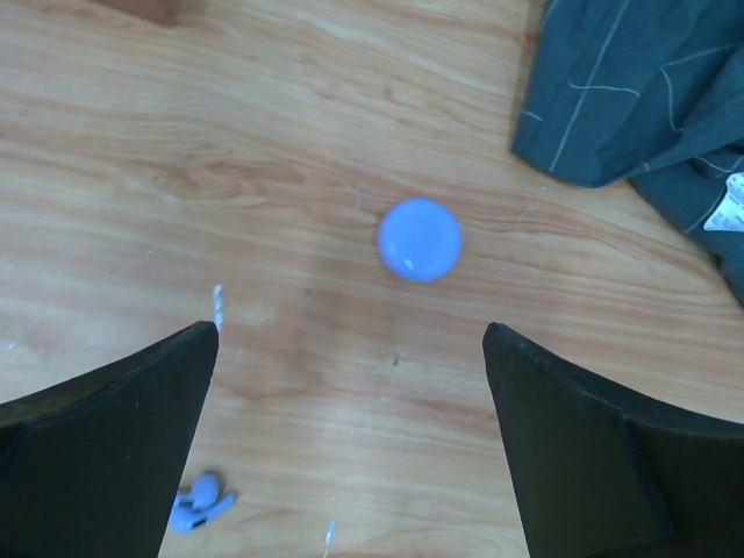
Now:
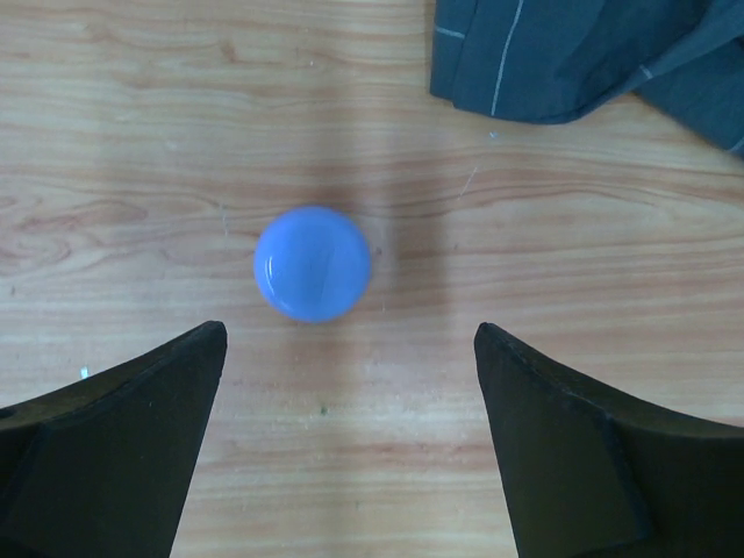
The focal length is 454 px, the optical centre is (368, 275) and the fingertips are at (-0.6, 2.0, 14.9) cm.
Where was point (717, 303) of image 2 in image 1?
[676, 339]
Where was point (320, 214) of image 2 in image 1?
[433, 206]
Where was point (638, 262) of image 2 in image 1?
[628, 297]
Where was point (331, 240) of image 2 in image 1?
[439, 225]
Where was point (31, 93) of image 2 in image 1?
[252, 82]
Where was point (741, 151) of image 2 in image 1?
[692, 232]
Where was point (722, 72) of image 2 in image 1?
[685, 179]
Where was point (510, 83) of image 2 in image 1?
[566, 152]
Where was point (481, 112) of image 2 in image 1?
[542, 169]
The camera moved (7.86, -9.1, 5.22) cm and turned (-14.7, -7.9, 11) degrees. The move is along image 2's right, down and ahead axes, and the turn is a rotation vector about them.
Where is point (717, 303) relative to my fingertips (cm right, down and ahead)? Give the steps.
Same point in image 1: (676, 339)
Lens distortion: small
With the camera's turn undone = (676, 339) rotated by (14.7, 7.9, -11) degrees = (779, 148)
Parallax in y = 148 - 303 = -155 px
Pixels from centre = 148 - 275 = -127 px
Depth = (focal length * move down - pixels from centre * move ahead) / parallax = (454 * (-9.1) - (-127) * 5.22) / (-155) = (-4131.4 - (-662.94)) / (-155) = -3468.46 / (-155) = 22.4 cm
Right of the camera ~ 17.5 cm
Down from the camera ~ 1.4 cm
From the fingertips = (right, down, depth) - fingertips = (17.5, 1.4, 22.4) - (-0.6, 2.0, 14.9) = (18.1, -0.6, 7.5) cm
Is that point where the fingertips would close? no
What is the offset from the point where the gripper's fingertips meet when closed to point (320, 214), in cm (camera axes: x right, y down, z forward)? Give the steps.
Same point in image 1: (433, 206)
Lens distortion: small
With the camera's turn undone = (433, 206) rotated by (14.7, 7.9, -11) degrees = (478, 56)
Parallax in x = 478 - 320 = 158 px
Pixels from centre = 478 - 368 = 110 px
Depth = (focal length * move right - pixels from centre * move ahead) / parallax = (454 * 7.86 - 110 * 5.22) / 158 = (3568.44 - 574.2) / 158 = 2994.24 / 158 = 19.0 cm
Right of the camera = (x - centre x) * depth / focal length = (320 - 368) * 19.0 / 454 = -2.0 cm
Down from the camera = (y - centre y) * depth / focal length = (214 - 275) * 19.0 / 454 = -2.6 cm
From the fingertips = (right, down, depth) - fingertips = (-2.0, -2.6, 19.0) - (-0.6, 2.0, 14.9) = (-1.4, -4.6, 4.1) cm
Is that point where the fingertips would close? no
